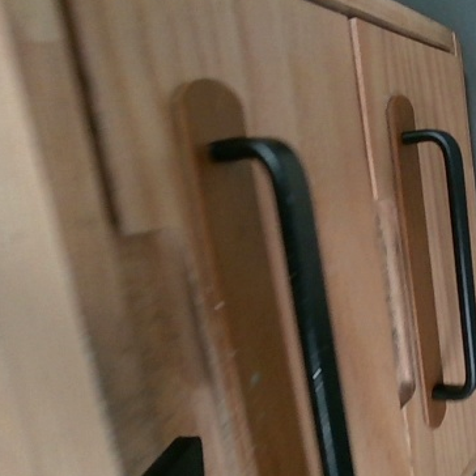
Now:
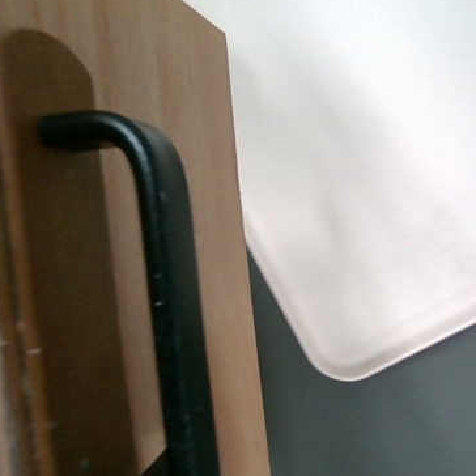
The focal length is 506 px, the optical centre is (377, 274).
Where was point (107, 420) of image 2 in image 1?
moved
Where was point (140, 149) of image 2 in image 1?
moved
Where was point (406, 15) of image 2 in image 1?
out of view
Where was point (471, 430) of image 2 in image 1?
out of view
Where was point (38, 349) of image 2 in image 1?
moved
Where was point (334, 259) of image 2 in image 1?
out of view
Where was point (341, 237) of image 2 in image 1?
out of view
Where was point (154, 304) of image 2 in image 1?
on the gripper
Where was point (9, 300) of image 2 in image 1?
moved
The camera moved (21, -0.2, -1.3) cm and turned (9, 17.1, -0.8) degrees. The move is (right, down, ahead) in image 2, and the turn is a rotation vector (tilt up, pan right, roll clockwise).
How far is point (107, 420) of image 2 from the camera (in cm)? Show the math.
In image 1: it moved, so can't triangulate
Estimated depth: about 14.1 cm
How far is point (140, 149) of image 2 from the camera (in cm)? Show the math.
In image 1: it moved, so can't triangulate
Estimated depth: about 11.8 cm
